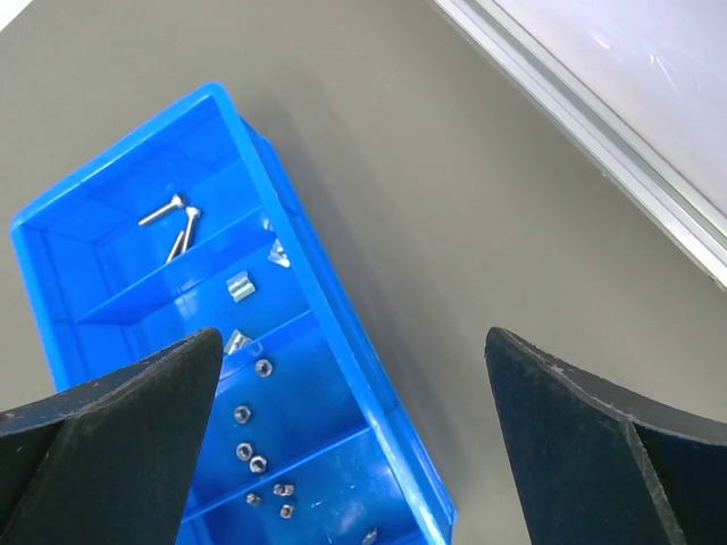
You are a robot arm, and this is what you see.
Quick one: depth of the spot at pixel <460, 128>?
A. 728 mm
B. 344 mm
B.
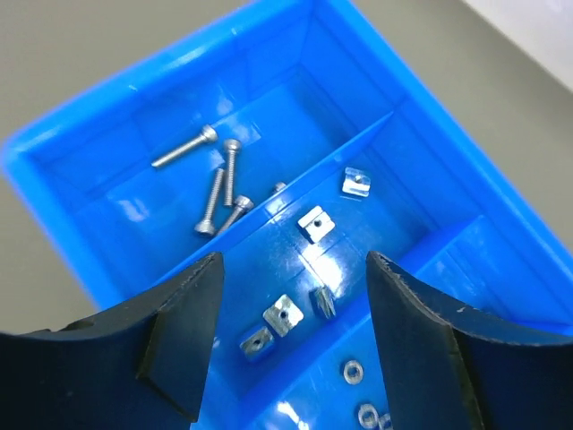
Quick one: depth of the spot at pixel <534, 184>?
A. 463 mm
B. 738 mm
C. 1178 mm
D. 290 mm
D.
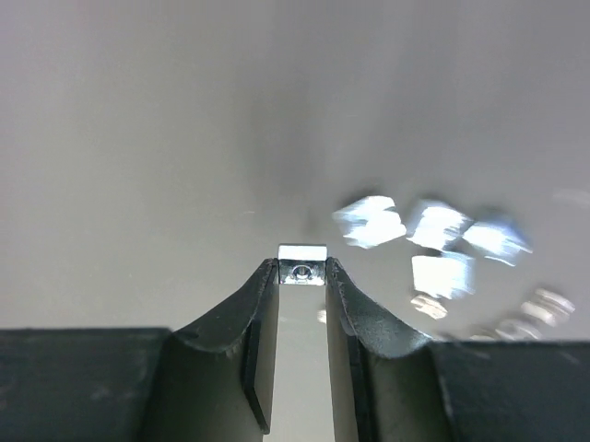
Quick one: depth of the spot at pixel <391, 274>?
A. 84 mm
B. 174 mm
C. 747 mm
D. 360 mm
B.
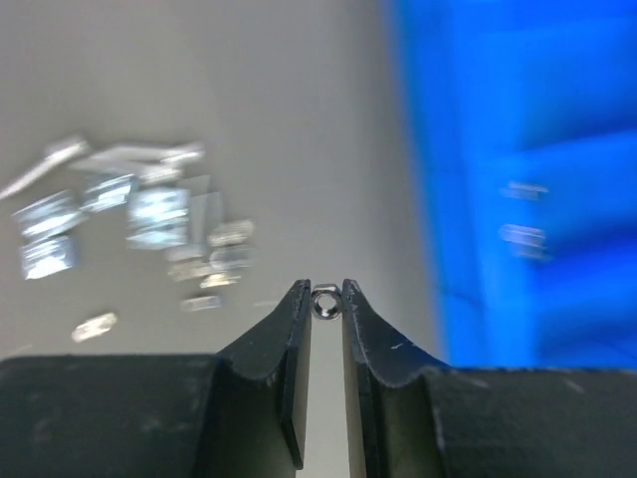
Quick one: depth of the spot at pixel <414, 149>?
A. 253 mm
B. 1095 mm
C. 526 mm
A.
